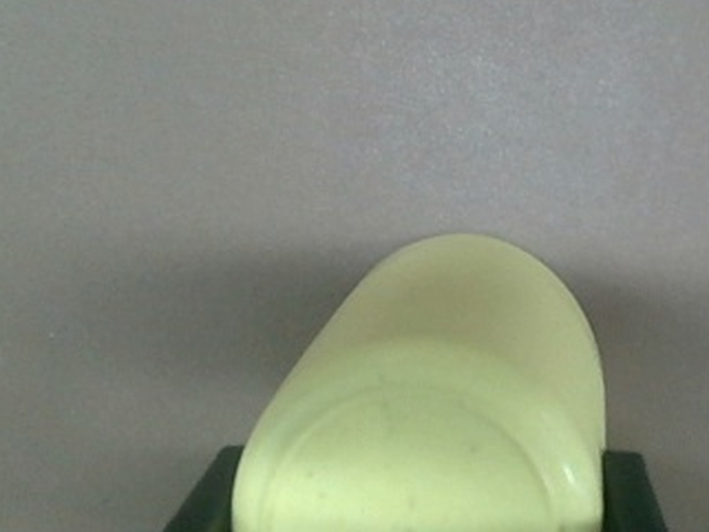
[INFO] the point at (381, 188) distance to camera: 20.7 cm
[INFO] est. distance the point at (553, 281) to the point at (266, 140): 7.7 cm
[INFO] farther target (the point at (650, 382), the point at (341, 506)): The point at (650, 382)
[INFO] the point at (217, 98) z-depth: 21.4 cm
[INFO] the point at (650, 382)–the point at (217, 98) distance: 12.5 cm
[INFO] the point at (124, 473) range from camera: 22.5 cm
